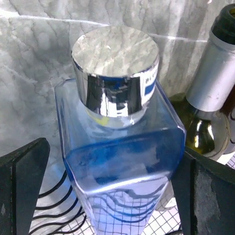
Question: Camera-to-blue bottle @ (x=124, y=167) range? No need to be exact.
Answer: 10 centimetres.

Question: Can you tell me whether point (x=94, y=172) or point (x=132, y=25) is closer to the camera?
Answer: Point (x=94, y=172).

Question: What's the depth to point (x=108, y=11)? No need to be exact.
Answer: 13 centimetres.

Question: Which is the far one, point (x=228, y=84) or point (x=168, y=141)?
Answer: Point (x=228, y=84).

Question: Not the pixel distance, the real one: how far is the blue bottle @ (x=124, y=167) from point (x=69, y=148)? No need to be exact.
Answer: 3 centimetres.

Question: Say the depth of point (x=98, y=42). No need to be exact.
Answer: 8 centimetres.

